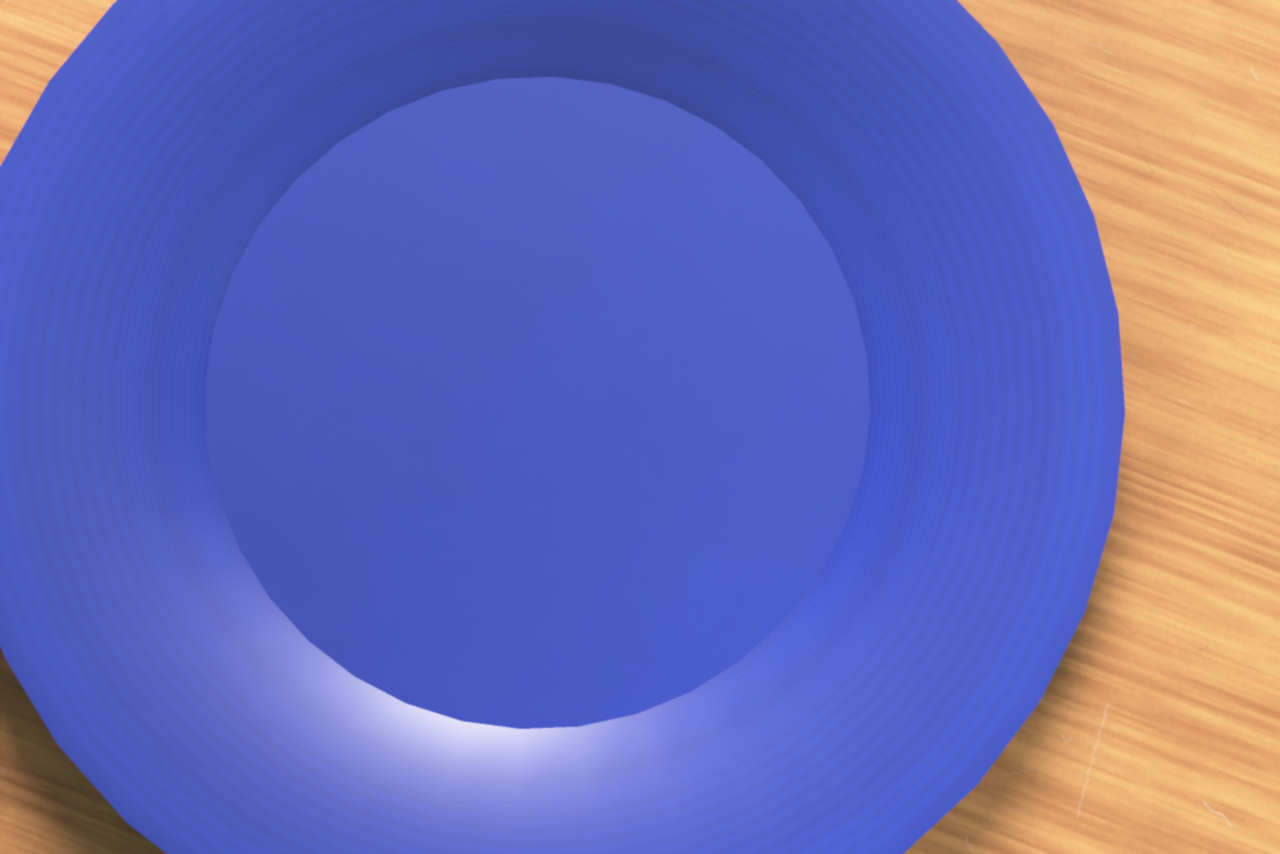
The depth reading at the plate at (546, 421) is 70.2 cm.
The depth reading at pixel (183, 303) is 70.3 cm.
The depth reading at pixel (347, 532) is 69.8 cm.
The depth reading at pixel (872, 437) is 70.1 cm.
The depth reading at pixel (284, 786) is 68.2 cm.
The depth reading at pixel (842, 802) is 68.0 cm.
